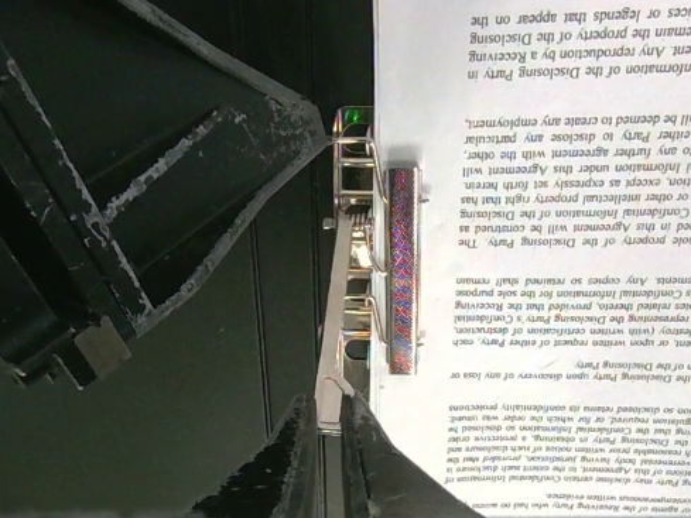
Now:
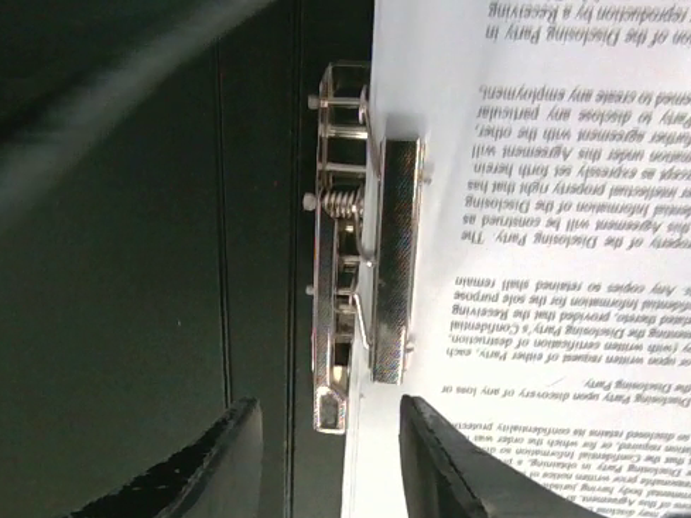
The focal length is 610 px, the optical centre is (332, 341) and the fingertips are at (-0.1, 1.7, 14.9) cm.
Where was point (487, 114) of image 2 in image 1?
[473, 141]
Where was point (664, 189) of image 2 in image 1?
[631, 195]
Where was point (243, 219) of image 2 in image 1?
[272, 239]
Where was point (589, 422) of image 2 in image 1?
[583, 399]
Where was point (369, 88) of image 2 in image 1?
[373, 126]
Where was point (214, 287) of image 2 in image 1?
[249, 298]
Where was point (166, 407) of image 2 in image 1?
[212, 404]
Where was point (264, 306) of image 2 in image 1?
[293, 313]
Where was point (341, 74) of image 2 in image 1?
[349, 116]
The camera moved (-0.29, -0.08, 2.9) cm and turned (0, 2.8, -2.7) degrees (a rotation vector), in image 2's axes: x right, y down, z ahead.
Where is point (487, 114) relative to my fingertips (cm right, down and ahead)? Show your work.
Match in image 1: (473, 141)
Lens distortion: small
Without the rotation = (473, 141) rotated by (0, -2.8, 2.7) degrees = (451, 149)
Disparity in x = 451 - 487 = -36 px
Pixels from centre = 451 - 332 = 119 px
Depth = (focal length * move right - pixels from centre * move ahead) / disparity = (610 * (-0.29) - 119 * 2.9) / (-36) = (-176.9 - 345.1) / (-36) = -522 / (-36) = 14.5 cm
Right of the camera = (x - centre x) * depth / focal length = (487 - 332) * 14.5 / 610 = 3.7 cm
Down from the camera = (y - centre y) * depth / focal length = (114 - 341) * 14.5 / 610 = -5.4 cm
From the fingertips = (right, down, depth) - fingertips = (3.7, -5.4, 14.5) - (-0.1, 1.7, 14.9) = (3.8, -7.1, -0.4) cm
Between the fingers? no
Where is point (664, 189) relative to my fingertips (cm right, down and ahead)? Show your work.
Match in image 1: (631, 195)
Lens distortion: small
Without the rotation = (631, 195) rotated by (0, -2.8, 2.7) degrees = (601, 212)
Disparity in x = 601 - 664 = -63 px
Pixels from centre = 601 - 332 = 269 px
Depth = (focal length * move right - pixels from centre * move ahead) / disparity = (610 * (-0.29) - 269 * 2.9) / (-63) = (-176.9 - 780.1) / (-63) = -957 / (-63) = 15.2 cm
Right of the camera = (x - centre x) * depth / focal length = (664 - 332) * 15.2 / 610 = 8.3 cm
Down from the camera = (y - centre y) * depth / focal length = (189 - 341) * 15.2 / 610 = -3.8 cm
From the fingertips = (right, down, depth) - fingertips = (8.3, -3.8, 15.2) - (-0.1, 1.7, 14.9) = (8.4, -5.5, 0.3) cm
Between the fingers? no
